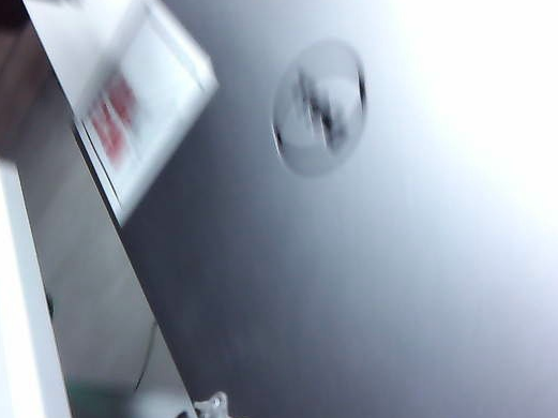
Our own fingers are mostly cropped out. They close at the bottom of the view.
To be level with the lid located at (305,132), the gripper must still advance 11.8 cm.
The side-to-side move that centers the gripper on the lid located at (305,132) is 3.2 cm right.
